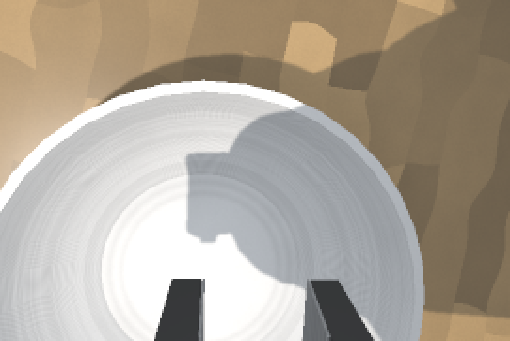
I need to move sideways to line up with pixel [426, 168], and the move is 7.2 centimetres right.
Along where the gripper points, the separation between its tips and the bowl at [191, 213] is 6.6 centimetres.
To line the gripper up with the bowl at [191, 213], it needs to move 1.8 centimetres left.
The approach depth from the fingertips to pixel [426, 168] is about 7.9 centimetres.
